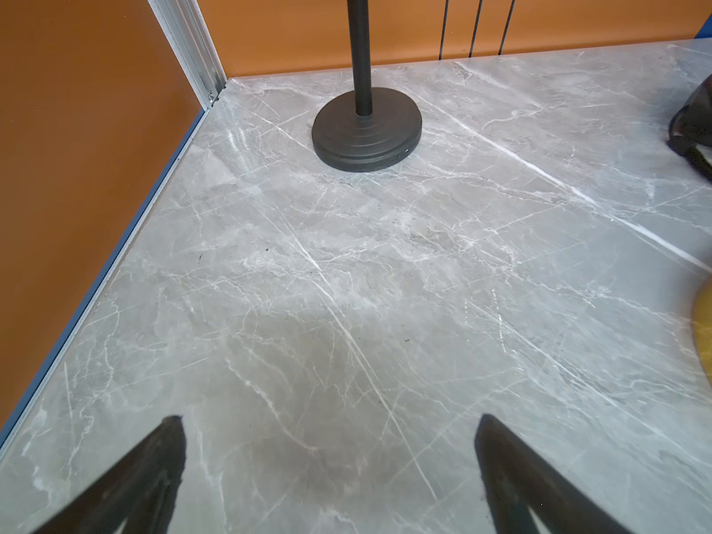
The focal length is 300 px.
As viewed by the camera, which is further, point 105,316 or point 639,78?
point 639,78

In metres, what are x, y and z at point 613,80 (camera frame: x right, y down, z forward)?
(0.253, -0.173, 0.315)

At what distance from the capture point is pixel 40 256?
24.4 centimetres

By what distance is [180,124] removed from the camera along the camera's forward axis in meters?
0.40

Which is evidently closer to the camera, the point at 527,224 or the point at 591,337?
the point at 591,337

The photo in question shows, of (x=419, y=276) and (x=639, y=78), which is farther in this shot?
(x=639, y=78)

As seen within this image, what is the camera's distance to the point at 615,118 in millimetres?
286

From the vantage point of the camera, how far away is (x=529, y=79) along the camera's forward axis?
331mm

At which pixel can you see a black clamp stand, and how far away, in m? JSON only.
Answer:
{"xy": [365, 134], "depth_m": 0.283}

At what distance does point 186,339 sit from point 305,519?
13.6cm

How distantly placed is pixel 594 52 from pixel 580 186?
0.653 feet

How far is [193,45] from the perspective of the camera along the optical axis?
1.292 ft

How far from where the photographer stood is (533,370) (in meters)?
0.18

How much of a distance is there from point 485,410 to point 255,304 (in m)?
0.16

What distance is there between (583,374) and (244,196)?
0.939 feet

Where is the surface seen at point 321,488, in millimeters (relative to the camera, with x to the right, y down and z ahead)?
(-20, 112, 163)

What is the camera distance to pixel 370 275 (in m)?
0.23

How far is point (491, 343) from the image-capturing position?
0.639ft
